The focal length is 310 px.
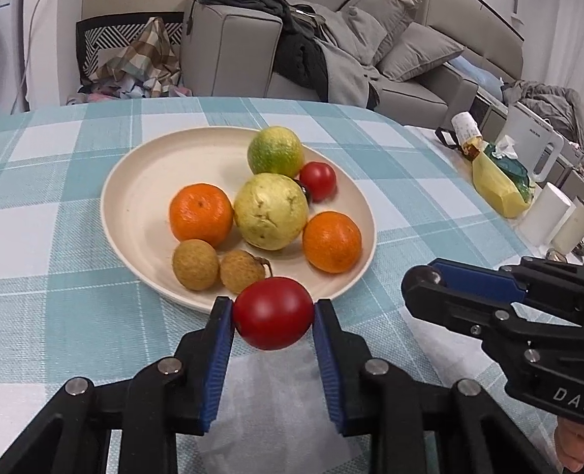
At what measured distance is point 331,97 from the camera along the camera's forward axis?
97.0 centimetres

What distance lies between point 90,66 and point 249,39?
3.059 feet

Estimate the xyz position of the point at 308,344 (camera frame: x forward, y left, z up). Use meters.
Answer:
(0.176, -0.010, -0.063)

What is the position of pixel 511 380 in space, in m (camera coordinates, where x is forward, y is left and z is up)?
(0.094, -0.090, -0.059)

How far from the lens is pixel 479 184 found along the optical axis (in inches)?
23.16

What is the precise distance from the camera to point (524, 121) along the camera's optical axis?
61.9 cm

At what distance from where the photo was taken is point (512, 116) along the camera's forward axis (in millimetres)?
653

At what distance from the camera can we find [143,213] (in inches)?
8.10

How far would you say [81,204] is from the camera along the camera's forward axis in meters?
0.201

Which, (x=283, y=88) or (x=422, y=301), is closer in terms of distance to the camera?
(x=422, y=301)

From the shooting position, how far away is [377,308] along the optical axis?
0.679 feet

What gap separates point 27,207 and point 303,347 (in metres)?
0.232

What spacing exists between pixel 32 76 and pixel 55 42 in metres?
0.145

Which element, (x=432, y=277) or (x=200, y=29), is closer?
(x=432, y=277)

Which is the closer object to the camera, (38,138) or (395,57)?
(38,138)

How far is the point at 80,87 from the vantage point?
111.1cm

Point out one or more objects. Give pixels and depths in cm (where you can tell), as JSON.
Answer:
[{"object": "cream round plate", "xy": [129, 197], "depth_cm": 20.7}, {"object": "round red tomato", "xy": [273, 312], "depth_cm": 11.0}, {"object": "blue-checked tabletop", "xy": [2, 233]}]

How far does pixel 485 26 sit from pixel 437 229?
264.1 centimetres
